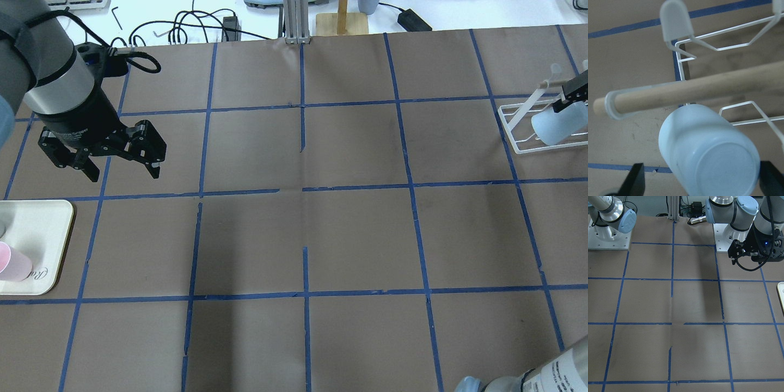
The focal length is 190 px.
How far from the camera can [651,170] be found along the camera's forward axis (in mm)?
329

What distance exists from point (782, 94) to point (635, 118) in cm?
23.2

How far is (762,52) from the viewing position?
251mm

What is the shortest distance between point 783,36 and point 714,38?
0.295ft

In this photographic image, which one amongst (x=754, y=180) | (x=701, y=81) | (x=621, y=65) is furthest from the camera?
(x=621, y=65)

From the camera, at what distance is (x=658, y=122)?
313 mm

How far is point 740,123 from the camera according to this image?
0.27m

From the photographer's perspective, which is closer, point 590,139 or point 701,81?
point 701,81

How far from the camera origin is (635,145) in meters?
0.33

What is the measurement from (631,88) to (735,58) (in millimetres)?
175

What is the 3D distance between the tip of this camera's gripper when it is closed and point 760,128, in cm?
14.0

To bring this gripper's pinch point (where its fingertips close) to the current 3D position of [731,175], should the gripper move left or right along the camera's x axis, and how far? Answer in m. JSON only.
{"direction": "right", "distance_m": 0.019}

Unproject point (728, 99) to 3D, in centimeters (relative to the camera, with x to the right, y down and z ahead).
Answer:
(6.1, 0.2, 27.1)

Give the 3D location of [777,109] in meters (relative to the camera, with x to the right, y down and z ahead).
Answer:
(0.124, 0.016, 0.254)

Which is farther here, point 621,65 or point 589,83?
point 589,83

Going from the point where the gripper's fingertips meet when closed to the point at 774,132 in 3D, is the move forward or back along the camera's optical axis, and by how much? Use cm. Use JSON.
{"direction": "forward", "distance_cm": 9.9}

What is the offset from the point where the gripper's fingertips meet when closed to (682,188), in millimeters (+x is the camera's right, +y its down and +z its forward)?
(-19, 92, 155)

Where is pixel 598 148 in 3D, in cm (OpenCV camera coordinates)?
(-16.6, 9.5, 35.9)

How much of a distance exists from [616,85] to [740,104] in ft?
0.68

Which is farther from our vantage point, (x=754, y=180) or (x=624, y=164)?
(x=624, y=164)

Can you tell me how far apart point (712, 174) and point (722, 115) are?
155mm

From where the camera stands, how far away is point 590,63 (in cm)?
33.9

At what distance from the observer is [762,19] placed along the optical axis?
24.3cm

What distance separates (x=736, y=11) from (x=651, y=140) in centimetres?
23.8

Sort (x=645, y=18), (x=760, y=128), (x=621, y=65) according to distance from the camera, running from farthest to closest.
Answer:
(x=621, y=65) > (x=645, y=18) > (x=760, y=128)

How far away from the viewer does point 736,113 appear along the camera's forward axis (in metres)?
0.27

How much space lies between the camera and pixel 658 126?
31.3 cm
